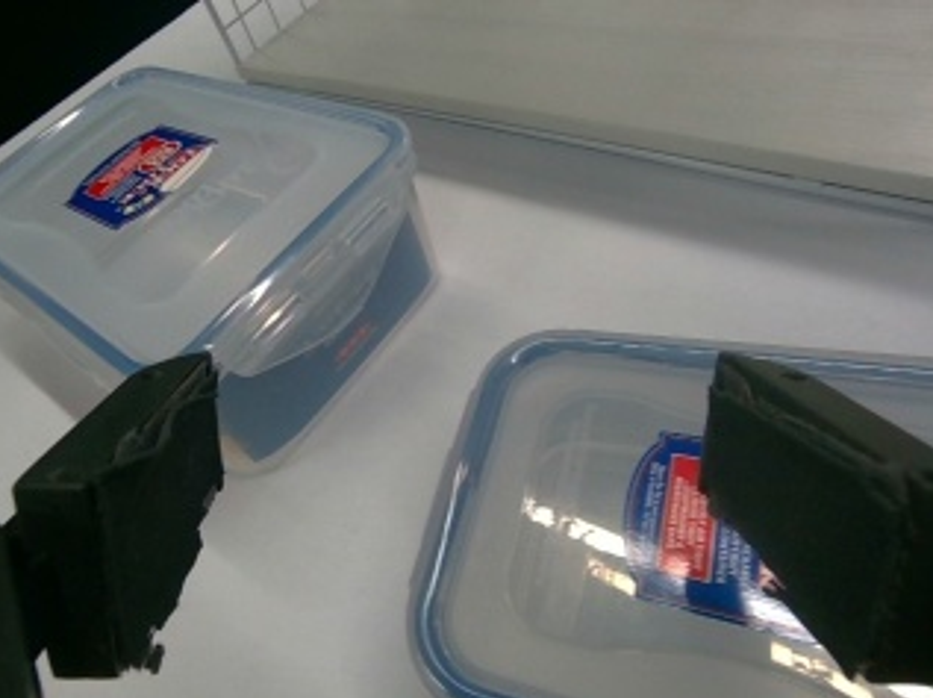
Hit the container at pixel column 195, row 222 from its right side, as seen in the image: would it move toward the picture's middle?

No

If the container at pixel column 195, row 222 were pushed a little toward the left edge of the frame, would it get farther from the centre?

Yes

